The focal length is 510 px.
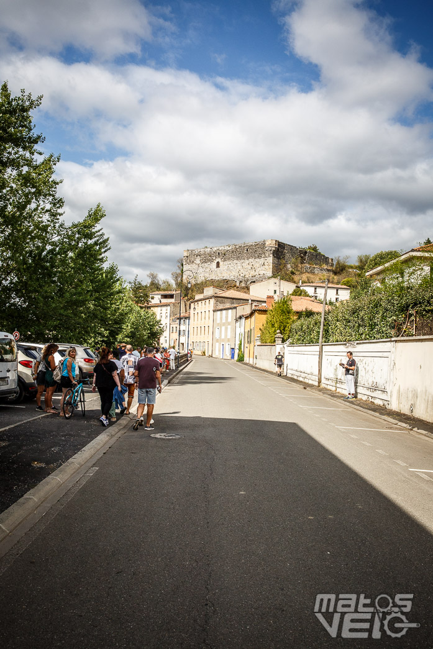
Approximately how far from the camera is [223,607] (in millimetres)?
3234

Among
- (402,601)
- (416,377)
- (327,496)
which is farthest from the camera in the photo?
(416,377)

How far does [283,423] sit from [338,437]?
75.6 inches

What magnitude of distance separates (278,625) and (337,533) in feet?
5.83

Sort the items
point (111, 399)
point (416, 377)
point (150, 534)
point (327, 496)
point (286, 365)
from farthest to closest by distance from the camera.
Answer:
point (286, 365), point (416, 377), point (111, 399), point (327, 496), point (150, 534)

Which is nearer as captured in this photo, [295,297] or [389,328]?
[389,328]

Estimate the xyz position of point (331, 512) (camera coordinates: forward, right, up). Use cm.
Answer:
(530, 119, -195)

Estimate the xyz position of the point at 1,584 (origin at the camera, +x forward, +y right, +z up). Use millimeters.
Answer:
(3508, -1476, -1788)

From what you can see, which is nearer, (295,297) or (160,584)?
(160,584)

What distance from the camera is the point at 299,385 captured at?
29406mm

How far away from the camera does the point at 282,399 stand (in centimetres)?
1941

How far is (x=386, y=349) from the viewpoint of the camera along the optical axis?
17609 millimetres

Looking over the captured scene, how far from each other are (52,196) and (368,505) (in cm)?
2406

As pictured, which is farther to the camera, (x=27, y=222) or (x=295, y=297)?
(x=295, y=297)

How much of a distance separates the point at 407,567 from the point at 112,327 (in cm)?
2835

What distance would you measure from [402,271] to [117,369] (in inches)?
1142

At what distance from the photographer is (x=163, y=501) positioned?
548cm

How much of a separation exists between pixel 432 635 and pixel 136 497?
3386 mm

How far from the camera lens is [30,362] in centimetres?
1532

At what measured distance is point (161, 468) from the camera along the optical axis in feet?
23.1

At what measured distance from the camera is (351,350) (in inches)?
877

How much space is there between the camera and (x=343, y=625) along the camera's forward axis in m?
3.14

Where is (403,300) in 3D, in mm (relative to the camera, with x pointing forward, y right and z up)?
(22172, 8119, 1052)
